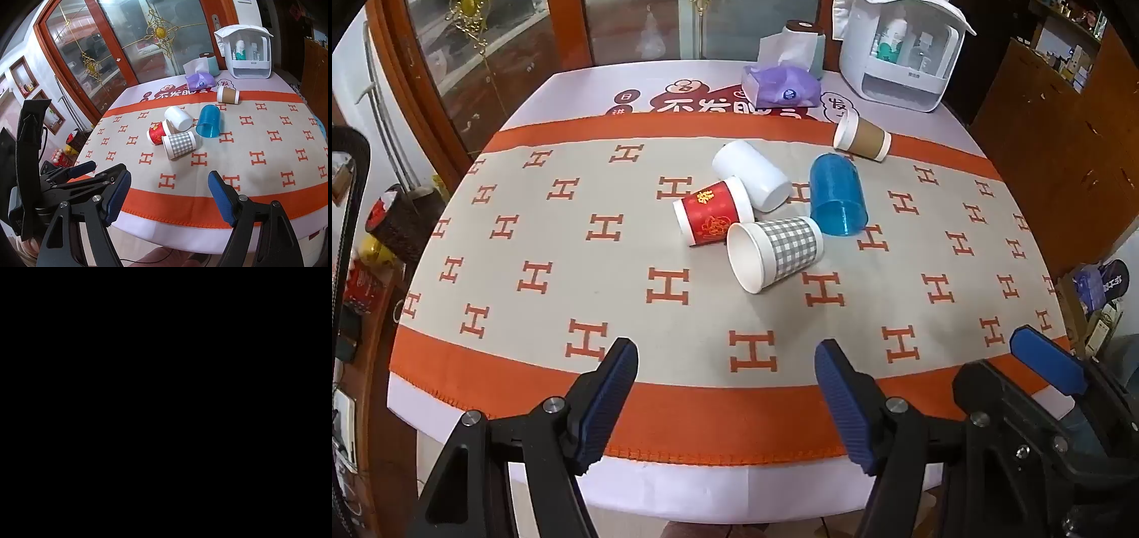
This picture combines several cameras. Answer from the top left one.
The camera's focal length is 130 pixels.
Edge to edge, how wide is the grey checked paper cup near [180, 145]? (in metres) ~0.090 metres
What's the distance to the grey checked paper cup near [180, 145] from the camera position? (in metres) ~0.345 metres
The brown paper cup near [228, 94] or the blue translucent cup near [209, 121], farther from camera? the brown paper cup
